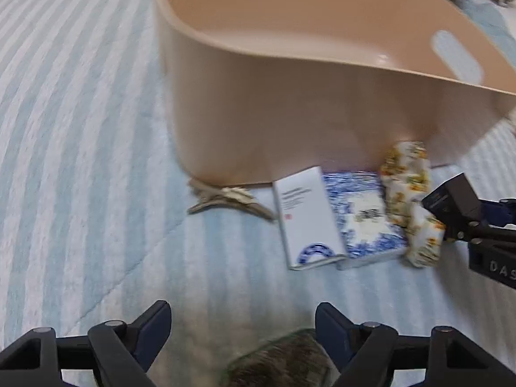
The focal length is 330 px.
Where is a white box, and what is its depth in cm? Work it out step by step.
Location: (305, 218)
Edges: (293, 174), (319, 265)
Size in the image = sqrt((319 - 293)^2 + (265 - 174)^2) = 95 px
True size ≈ 6.0 cm
Distance = focal length * true size / size in the image = 330 * 6.0 / 95 = 20.8 cm
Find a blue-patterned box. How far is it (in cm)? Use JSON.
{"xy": [368, 218], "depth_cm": 20.3}
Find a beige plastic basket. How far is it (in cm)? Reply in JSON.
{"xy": [288, 115], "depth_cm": 15.1}
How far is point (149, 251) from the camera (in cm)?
18.5
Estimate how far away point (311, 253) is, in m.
0.191
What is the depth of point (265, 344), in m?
0.175
